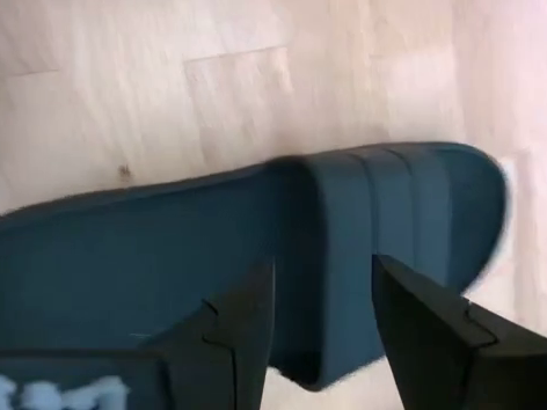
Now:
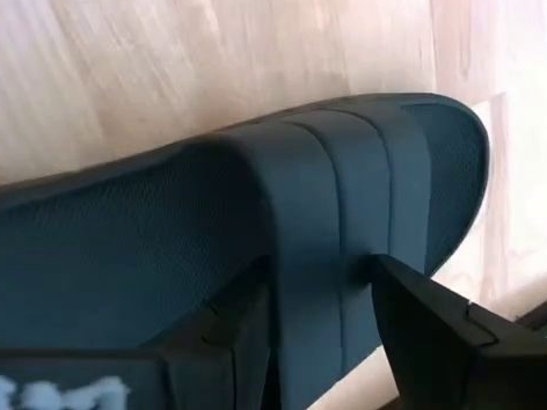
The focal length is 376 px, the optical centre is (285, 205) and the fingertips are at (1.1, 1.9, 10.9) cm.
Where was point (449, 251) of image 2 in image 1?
[475, 282]
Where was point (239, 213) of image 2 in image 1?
[299, 222]
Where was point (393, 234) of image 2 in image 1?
[418, 253]
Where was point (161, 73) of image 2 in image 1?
[249, 118]
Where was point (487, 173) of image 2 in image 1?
[507, 212]
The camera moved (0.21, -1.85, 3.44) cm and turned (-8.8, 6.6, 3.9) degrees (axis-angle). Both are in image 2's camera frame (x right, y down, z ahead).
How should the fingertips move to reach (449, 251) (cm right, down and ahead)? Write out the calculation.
In image 1: (475, 282)
Lens distortion: small
Without the rotation = (475, 282) rotated by (8.8, -6.6, -3.9) degrees = (423, 210)
Parallax in y = 210 - 251 = -41 px
Pixels from centre = 210 - 205 = 5 px
Depth = (focal length × move down - pixels from centre × move ahead) / parallax = (376 × (-1.85) - 5 × 3.44) / (-41) = (-695.6 - 17.2) / (-41) = -712.8 / (-41) = 17.4 cm
Right of the camera = (x - centre x) × depth / focal length = (449 - 285) × 17.4 / 376 = 7.6 cm
Down from the camera = (y - centre y) × depth / focal length = (251 - 205) × 17.4 / 376 = 2.1 cm
Offset = (right, down, depth) - fingertips = (7.6, 2.1, 17.4) - (1.1, 1.9, 10.9) = (6.5, 0.2, 6.5) cm
Would the fingertips close on that exact spot? no
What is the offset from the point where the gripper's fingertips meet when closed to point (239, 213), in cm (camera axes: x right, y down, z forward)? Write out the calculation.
In image 1: (299, 222)
Lens distortion: small
Without the rotation = (299, 222) rotated by (8.8, -6.6, -3.9) degrees = (255, 165)
Parallax in y = 165 - 213 = -48 px
Pixels from centre = 165 - 205 = -40 px
Depth = (focal length × move down - pixels from centre × move ahead) / parallax = (376 × (-1.85) - (-40) × 3.44) / (-48) = (-695.6 - (-137.6)) / (-48) = -558 / (-48) = 11.6 cm
Right of the camera = (x - centre x) × depth / focal length = (239 - 285) × 11.6 / 376 = -1.4 cm
Down from the camera = (y - centre y) × depth / focal length = (213 - 205) × 11.6 / 376 = 0.2 cm
Offset = (right, down, depth) - fingertips = (-1.4, 0.2, 11.6) - (1.1, 1.9, 10.9) = (-2.5, -1.7, 0.7) cm
Would the fingertips close on that exact spot? maybe
